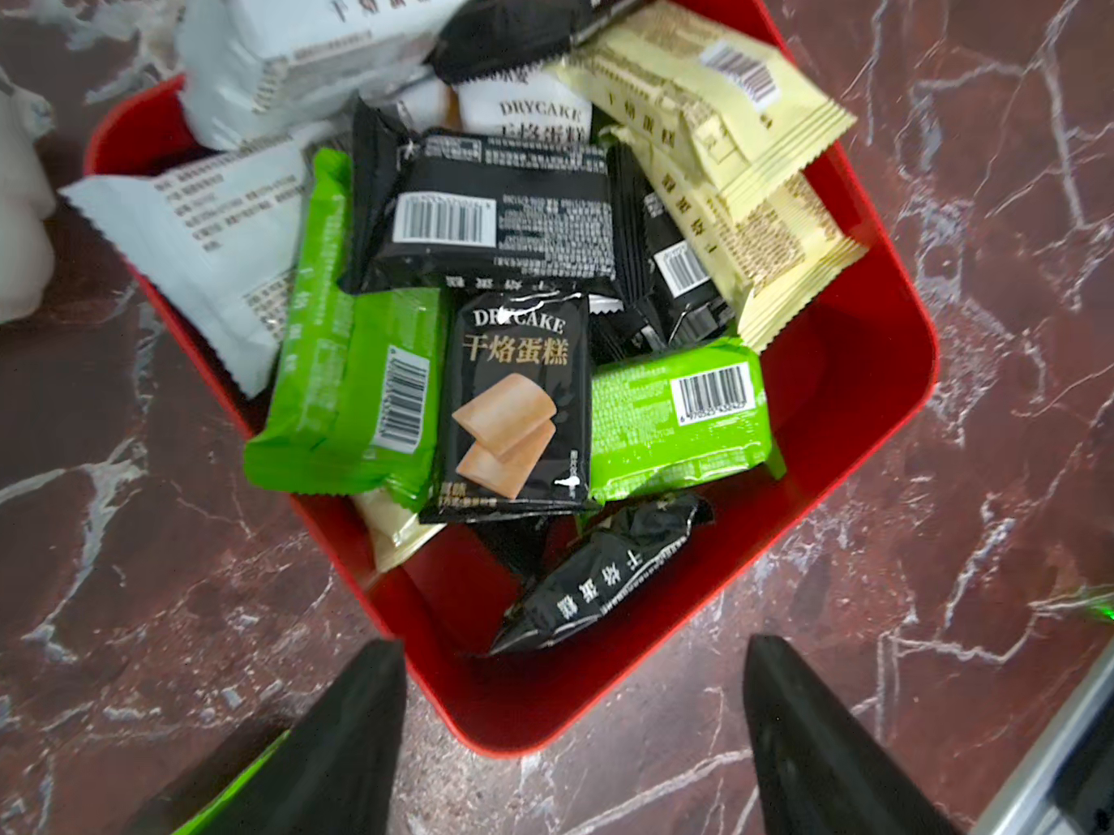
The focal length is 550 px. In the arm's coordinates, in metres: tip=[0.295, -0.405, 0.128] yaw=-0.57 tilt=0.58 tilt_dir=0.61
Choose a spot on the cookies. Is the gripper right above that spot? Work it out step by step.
Cookies: pixel (516, 407)
Where the gripper would land: (504, 525)
Error right in the picture ≈ -0.002 m
Error up in the picture ≈ 0.039 m
Picture right, in the arm's axes = (cos(yaw), sin(yaw)) = (cos(-0.57), sin(-0.57)) = (0.842, -0.540)
Picture up, in the arm's axes = (-sin(yaw), cos(yaw)) = (0.540, 0.842)
Move = error right × picture right + error up × picture up = -0.002 × (0.842, -0.540) + 0.039 × (0.540, 0.842) = (0.019, 0.034) m
Target = tip + move = (0.295, -0.405) + (0.019, 0.034) = (0.314, -0.371) m
Length of the move = √(0.019² + 0.034²) = 0.039 m
Lined up (within 0.02 m)? 0.039 ≥ 0.02, so no
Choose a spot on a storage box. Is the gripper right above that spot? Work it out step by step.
Storage box: pixel (884, 407)
Where the gripper would land: (504, 525)
Error right in the picture ≈ 0.124 m
Error up in the picture ≈ 0.039 m
Picture right, in the arm's axes = (cos(yaw), sin(yaw)) = (cos(-0.57), sin(-0.57)) = (0.842, -0.540)
Picture up, in the arm's axes = (-sin(yaw), cos(yaw)) = (0.540, 0.842)
Move = error right × picture right + error up × picture up = 0.124 × (0.842, -0.540) + 0.039 × (0.540, 0.842) = (0.125, -0.034) m
Target = tip + move = (0.295, -0.405) + (0.125, -0.034) = (0.420, -0.439) m
Length of the move = √(0.125² + (-0.034)²) = 0.130 m
Lined up (within 0.02 m)? 0.130 ≥ 0.02, so no
